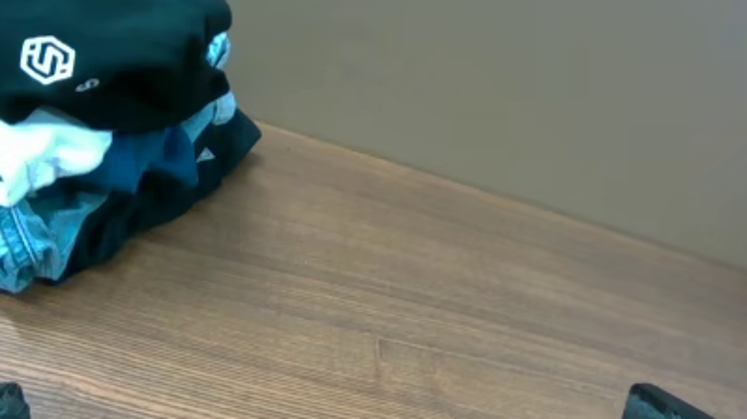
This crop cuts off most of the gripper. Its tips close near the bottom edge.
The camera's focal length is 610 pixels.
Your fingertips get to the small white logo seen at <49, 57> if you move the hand 12.5 cm left, 1.1 cm up and 20.0 cm forward.
